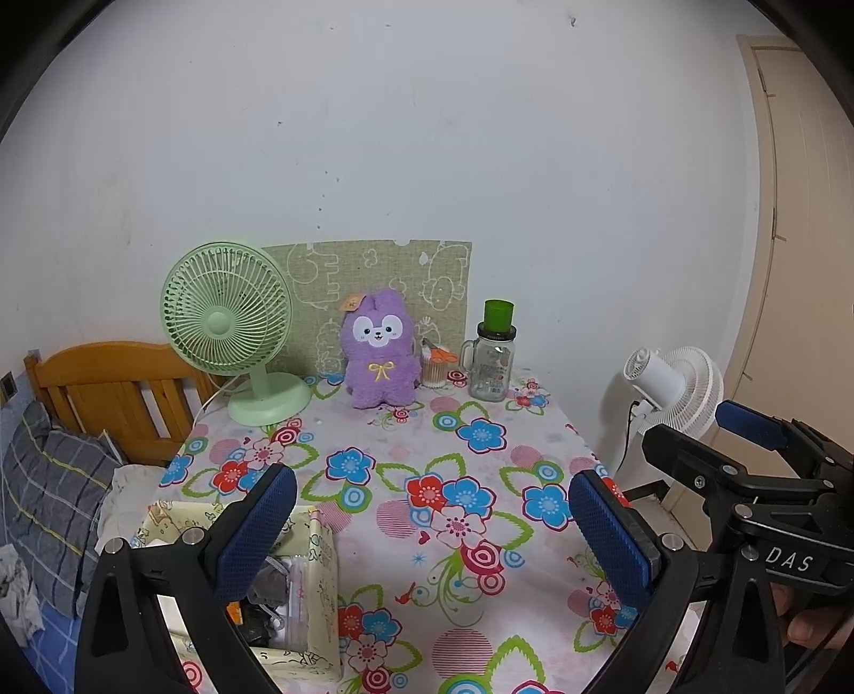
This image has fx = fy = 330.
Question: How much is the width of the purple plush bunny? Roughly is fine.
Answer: 127 millimetres

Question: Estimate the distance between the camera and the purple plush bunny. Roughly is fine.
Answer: 576 millimetres

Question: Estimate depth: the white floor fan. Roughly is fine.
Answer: 638 millimetres

